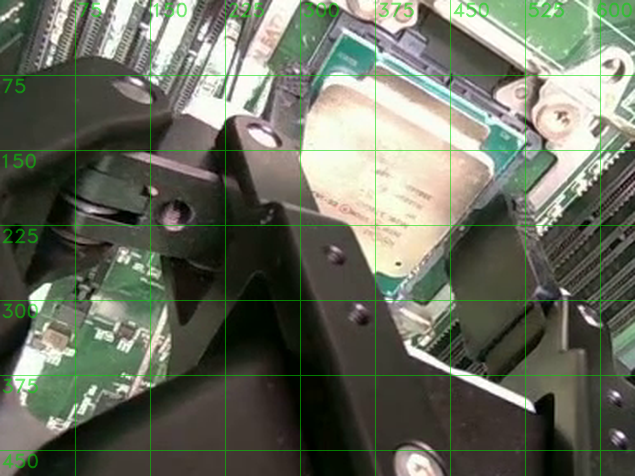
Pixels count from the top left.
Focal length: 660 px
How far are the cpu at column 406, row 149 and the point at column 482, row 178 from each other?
Somewhere around 1.8 centimetres.
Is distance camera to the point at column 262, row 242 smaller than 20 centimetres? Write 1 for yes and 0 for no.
1
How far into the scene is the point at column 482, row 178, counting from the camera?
I'd say 14.3 centimetres.
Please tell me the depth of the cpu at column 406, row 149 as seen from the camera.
Approximately 14.0 centimetres.
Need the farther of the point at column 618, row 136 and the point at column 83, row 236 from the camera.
I'd go with the point at column 618, row 136.
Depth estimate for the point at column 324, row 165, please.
Roughly 14.3 centimetres.
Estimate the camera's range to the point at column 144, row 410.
Roughly 6.6 centimetres from the viewpoint.
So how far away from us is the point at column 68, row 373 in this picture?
19.8 centimetres, roughly.
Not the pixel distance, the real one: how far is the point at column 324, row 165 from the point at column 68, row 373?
Around 11.0 centimetres.
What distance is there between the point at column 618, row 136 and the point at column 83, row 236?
That's roughly 11.1 centimetres.
